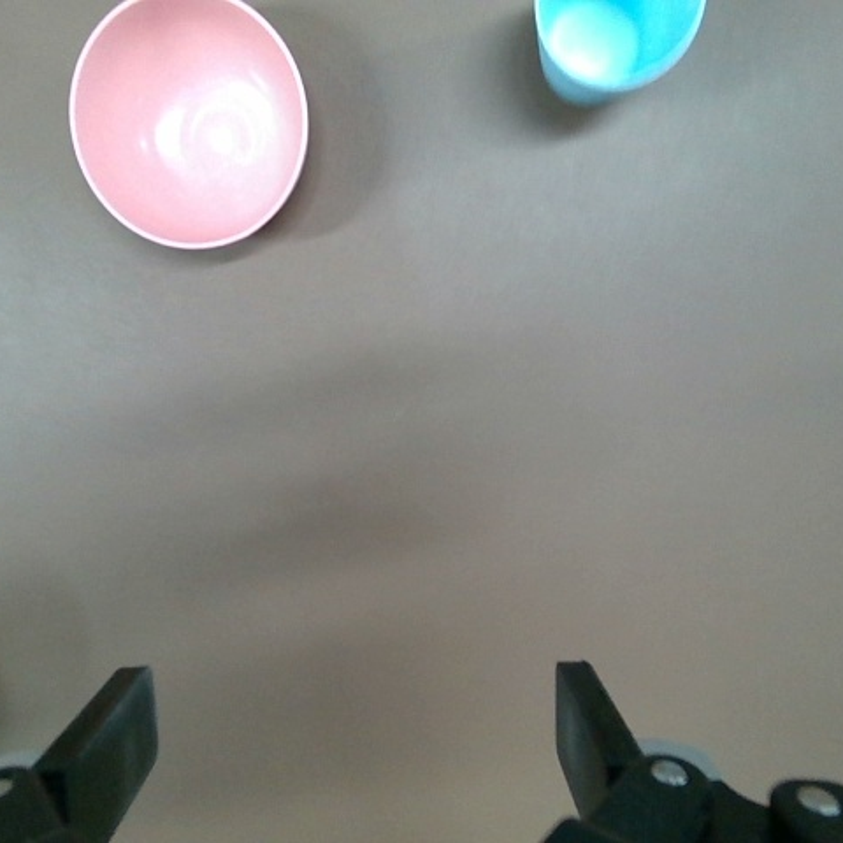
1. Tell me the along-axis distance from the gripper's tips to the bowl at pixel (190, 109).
Around 26.6 cm forward.
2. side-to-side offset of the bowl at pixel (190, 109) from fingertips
It comes to 11.3 cm to the left.
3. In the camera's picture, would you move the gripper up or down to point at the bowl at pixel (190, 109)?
Nudge it up.
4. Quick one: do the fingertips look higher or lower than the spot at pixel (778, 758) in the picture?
The fingertips are higher in the picture.
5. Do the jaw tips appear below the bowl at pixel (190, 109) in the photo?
Yes.
